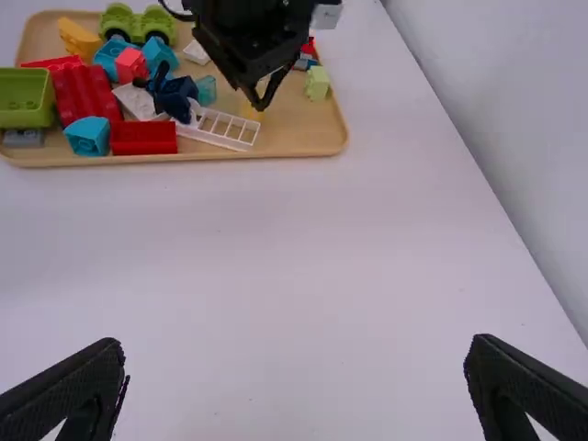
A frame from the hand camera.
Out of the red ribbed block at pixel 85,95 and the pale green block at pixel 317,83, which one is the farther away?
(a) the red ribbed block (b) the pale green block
b

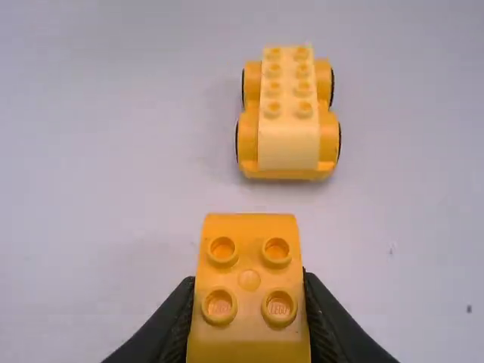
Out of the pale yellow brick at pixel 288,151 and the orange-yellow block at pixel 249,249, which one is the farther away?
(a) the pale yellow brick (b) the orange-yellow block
a

